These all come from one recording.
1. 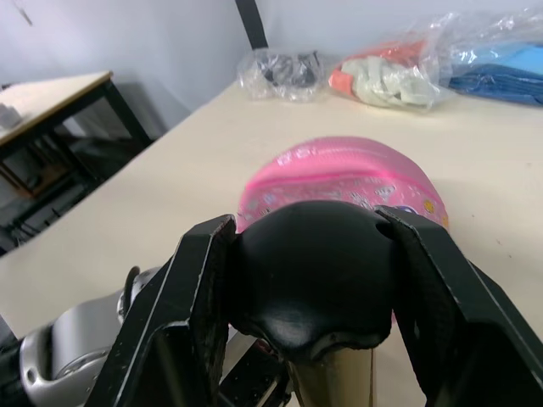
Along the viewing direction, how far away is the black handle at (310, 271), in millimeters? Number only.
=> 70
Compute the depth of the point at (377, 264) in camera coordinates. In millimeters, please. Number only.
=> 72
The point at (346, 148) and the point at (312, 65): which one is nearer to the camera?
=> point at (346, 148)
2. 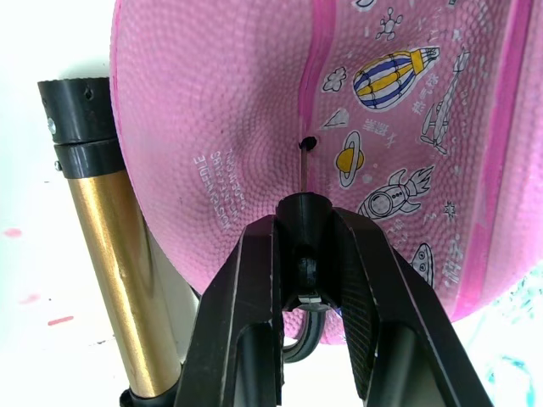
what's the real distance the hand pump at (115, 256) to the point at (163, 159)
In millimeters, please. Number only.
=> 69
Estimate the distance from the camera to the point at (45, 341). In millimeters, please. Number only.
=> 170
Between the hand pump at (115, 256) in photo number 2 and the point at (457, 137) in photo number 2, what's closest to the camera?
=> point at (457, 137) in photo number 2
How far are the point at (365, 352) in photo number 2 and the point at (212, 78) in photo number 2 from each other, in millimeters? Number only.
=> 72
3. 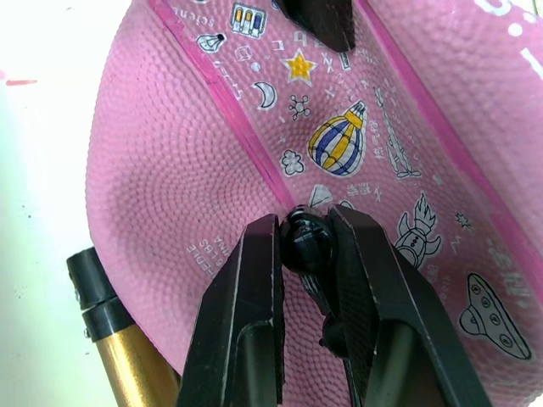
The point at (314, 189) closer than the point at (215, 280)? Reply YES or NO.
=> NO.
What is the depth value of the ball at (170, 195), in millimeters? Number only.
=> 95
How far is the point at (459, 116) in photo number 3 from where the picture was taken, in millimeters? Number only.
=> 66
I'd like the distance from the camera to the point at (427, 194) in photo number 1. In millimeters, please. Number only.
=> 235
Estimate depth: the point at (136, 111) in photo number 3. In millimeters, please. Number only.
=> 90
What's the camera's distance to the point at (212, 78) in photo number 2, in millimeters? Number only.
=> 84
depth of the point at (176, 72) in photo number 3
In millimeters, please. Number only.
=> 88
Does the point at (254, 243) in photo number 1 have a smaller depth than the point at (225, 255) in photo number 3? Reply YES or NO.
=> YES.
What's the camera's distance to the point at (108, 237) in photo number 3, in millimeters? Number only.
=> 91
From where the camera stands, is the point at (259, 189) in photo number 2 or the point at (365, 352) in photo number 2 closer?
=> point at (365, 352) in photo number 2
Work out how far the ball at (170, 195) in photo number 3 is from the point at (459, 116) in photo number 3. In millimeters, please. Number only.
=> 74
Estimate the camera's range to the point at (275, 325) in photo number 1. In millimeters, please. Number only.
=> 67
